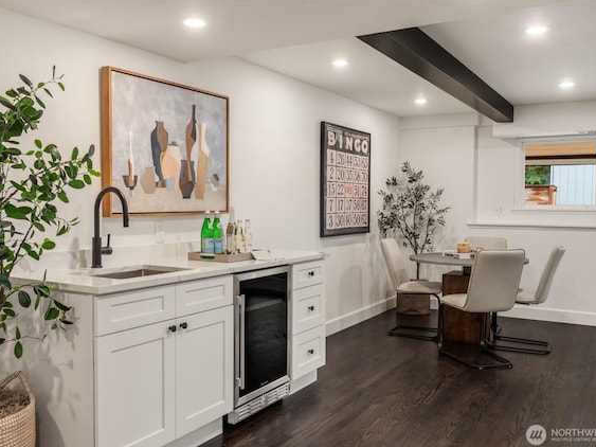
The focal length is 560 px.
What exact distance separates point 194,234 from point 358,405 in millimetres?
1488

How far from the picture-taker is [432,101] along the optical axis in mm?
5687

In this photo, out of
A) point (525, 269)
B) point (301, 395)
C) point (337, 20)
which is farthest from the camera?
point (525, 269)

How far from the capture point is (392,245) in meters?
5.52

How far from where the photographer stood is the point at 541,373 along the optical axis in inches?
162

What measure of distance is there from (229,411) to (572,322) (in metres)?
4.36

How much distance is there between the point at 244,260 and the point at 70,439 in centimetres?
133

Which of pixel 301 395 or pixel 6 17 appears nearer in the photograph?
pixel 6 17

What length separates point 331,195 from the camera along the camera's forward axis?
521 cm

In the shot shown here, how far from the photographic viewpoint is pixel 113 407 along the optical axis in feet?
7.62

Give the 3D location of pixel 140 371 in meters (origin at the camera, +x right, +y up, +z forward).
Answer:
(-0.69, -0.64, 2.43)

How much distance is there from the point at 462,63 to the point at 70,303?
336cm

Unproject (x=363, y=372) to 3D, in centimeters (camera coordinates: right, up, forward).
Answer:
(47, -108, 410)

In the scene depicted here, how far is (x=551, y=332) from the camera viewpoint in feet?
18.0

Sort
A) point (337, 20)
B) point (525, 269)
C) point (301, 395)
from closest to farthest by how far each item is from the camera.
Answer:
1. point (337, 20)
2. point (301, 395)
3. point (525, 269)

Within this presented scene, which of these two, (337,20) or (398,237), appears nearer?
(337,20)

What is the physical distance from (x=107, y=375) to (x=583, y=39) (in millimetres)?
3509

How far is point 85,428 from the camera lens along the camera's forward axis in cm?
229

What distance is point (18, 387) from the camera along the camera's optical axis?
2486mm

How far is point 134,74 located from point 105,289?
1433mm

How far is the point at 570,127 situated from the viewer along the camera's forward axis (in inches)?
234

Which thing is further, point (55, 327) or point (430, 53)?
point (430, 53)

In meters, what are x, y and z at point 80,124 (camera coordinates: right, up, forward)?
(-1.13, 0.52, 2.92)
